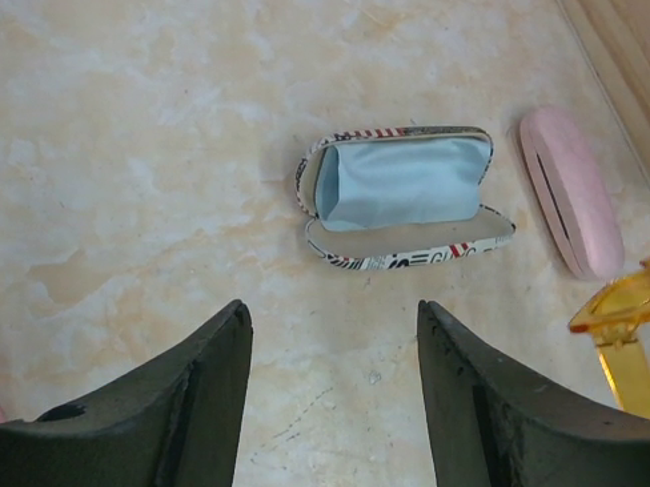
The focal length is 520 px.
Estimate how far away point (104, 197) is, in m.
0.312
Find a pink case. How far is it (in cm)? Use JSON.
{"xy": [560, 160], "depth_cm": 43.0}
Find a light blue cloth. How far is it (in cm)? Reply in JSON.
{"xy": [382, 184], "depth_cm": 35.6}
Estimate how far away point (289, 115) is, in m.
0.379
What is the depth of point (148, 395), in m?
0.082
